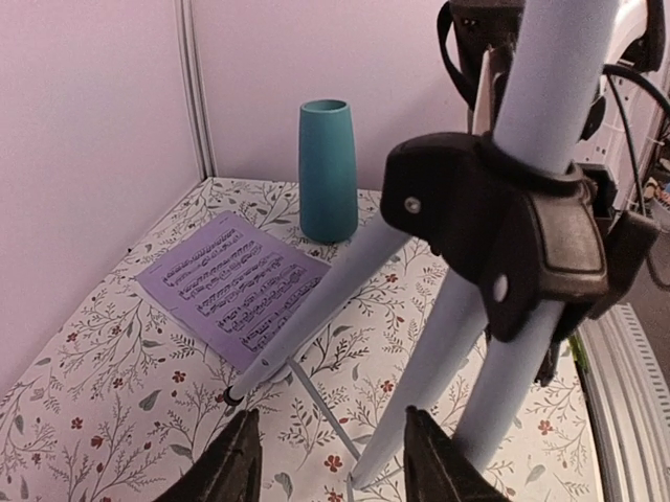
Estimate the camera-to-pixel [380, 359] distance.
39.4 cm
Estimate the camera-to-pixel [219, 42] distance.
64.6 cm
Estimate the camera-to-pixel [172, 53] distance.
61.3 cm
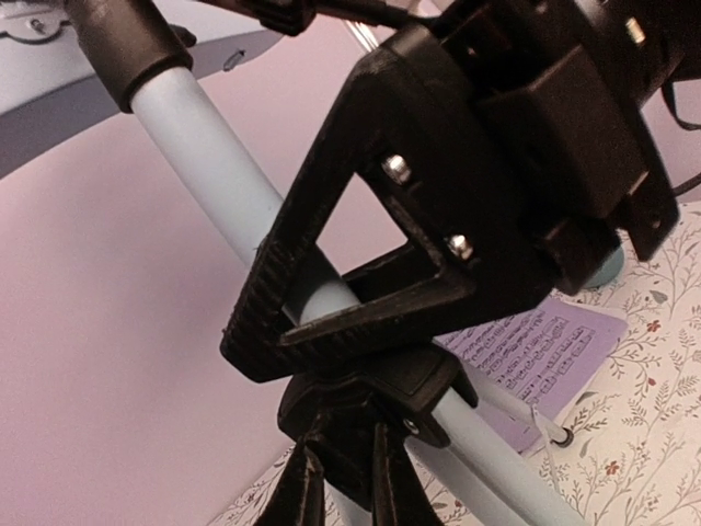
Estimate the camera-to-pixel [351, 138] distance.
6.8 cm
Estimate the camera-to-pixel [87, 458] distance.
42.3 cm
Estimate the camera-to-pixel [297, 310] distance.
9.3 cm
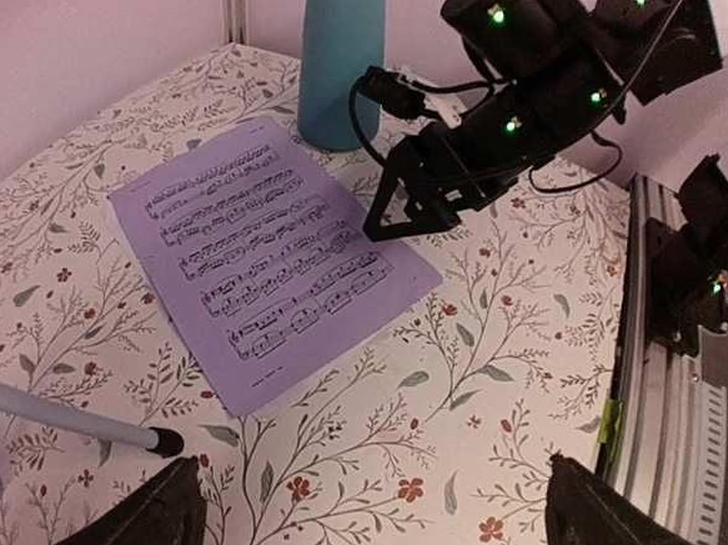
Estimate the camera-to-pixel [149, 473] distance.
24.3 cm
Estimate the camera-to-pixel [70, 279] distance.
33.1 cm
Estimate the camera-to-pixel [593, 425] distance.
29.4 cm
